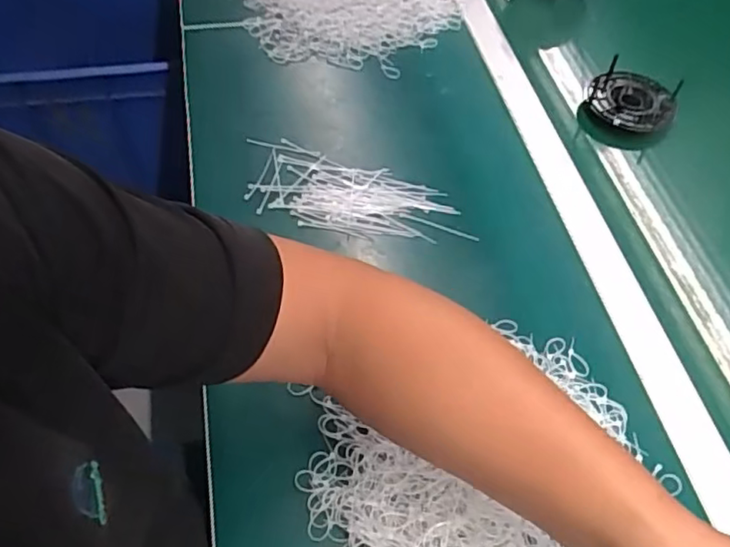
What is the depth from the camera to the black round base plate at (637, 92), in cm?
70.3
